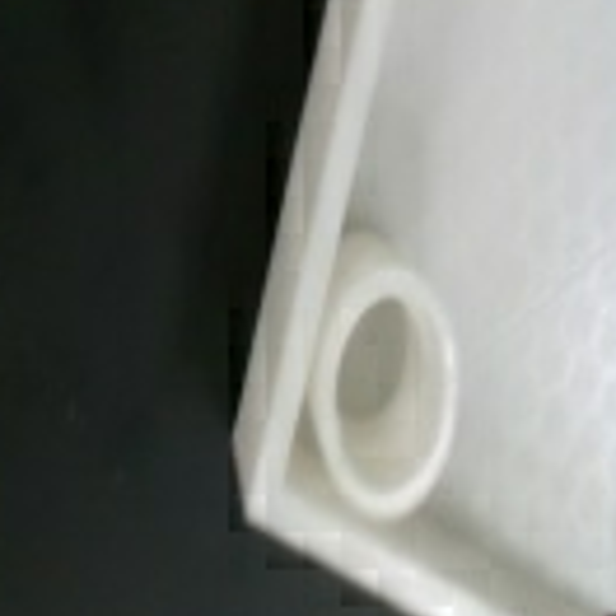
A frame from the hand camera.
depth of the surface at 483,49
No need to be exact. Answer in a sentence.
The surface at 483,49 sits about 8 in away.
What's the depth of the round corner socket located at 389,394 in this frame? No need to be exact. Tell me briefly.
Depth: 8 in.
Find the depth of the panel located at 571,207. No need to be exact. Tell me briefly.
About 8 in.
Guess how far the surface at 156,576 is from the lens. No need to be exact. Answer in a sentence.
It's about 8 in away.
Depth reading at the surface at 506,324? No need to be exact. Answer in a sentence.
Its depth is about 8 in.
